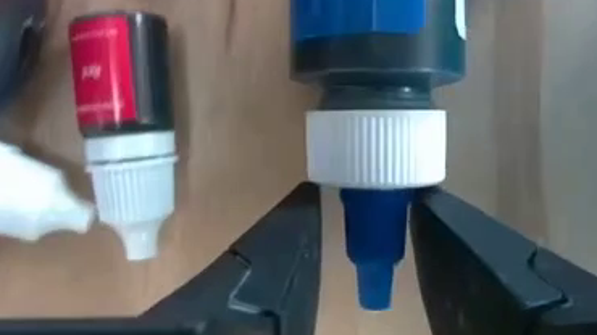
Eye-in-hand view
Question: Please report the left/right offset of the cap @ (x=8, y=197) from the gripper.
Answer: 6.9 centimeters to the left

